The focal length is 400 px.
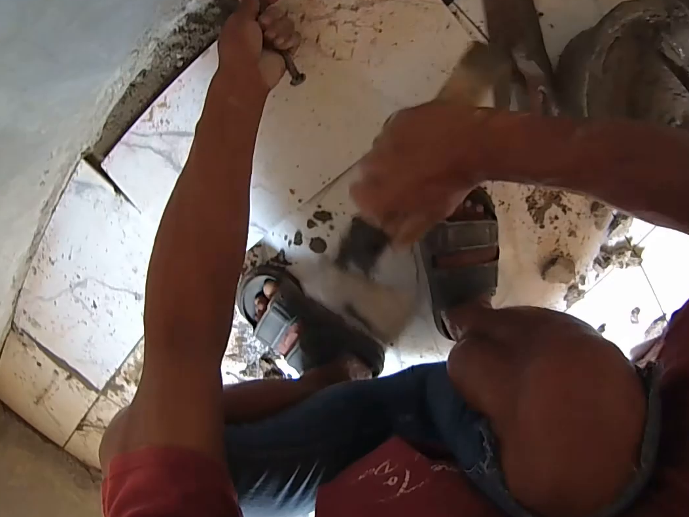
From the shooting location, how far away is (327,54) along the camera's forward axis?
1.428 ft

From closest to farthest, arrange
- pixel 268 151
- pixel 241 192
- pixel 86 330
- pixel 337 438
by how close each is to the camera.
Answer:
pixel 241 192
pixel 337 438
pixel 268 151
pixel 86 330

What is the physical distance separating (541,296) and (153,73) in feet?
2.278

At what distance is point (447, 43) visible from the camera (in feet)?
1.365

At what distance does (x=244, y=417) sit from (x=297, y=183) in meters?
0.300

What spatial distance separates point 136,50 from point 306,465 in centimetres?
47.3

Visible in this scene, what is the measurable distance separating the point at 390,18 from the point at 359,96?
4.10 inches

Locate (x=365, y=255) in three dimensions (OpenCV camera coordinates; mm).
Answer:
(17, -2, 341)

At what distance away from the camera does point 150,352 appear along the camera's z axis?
28.3cm

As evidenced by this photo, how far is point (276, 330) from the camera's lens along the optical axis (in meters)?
0.590

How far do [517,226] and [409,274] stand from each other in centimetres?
17.8

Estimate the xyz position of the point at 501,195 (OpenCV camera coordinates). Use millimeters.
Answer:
(219, -86, 527)

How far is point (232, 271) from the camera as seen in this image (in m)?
0.335

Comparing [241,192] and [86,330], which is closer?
[241,192]

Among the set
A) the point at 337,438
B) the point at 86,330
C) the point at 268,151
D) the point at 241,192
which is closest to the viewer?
the point at 241,192

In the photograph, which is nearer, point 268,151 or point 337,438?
point 337,438

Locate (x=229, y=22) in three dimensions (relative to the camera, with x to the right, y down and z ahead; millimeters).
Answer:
(-116, -232, 338)

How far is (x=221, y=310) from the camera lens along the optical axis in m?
0.325

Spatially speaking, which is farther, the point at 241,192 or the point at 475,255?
the point at 475,255

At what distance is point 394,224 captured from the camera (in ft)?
1.121

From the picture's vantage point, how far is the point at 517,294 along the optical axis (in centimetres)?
61.9

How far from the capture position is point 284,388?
0.426 m

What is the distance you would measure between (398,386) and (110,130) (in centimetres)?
53.4
